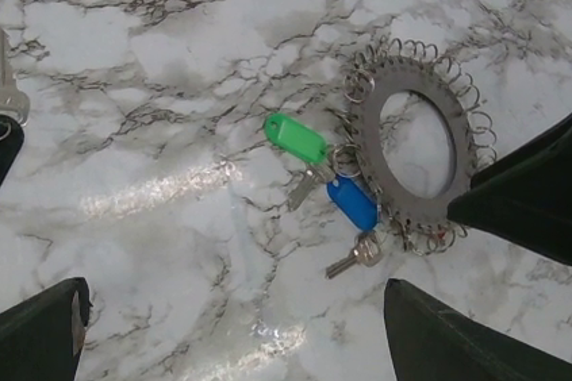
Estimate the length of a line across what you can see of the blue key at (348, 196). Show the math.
True size ≈ 4.5 cm
Edge pixels: (334, 180), (375, 226)
Apparent size = sqrt((375 - 334)^2 + (226 - 180)^2) = 62 px
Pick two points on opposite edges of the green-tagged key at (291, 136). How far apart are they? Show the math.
True size ≈ 4.9 cm
Edge pixels: (265, 121), (326, 156)
Apparent size = sqrt((326 - 265)^2 + (156 - 121)^2) = 70 px
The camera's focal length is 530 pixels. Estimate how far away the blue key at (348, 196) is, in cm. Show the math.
Distance from the camera = focal length * true size / apparent size = 530 * 4.5 / 62 = 38.5 cm
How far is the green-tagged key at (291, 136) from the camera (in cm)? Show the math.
Distance from the camera = focal length * true size / apparent size = 530 * 4.9 / 70 = 37.1 cm
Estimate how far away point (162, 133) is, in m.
0.32
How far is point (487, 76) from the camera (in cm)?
46.6
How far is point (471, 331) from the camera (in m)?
0.10
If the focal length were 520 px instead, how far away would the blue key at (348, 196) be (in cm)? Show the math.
Distance from the camera = focal length * true size / apparent size = 520 * 4.5 / 62 = 37.7 cm
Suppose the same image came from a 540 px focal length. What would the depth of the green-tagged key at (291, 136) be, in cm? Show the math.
Distance from the camera = focal length * true size / apparent size = 540 * 4.9 / 70 = 37.8 cm
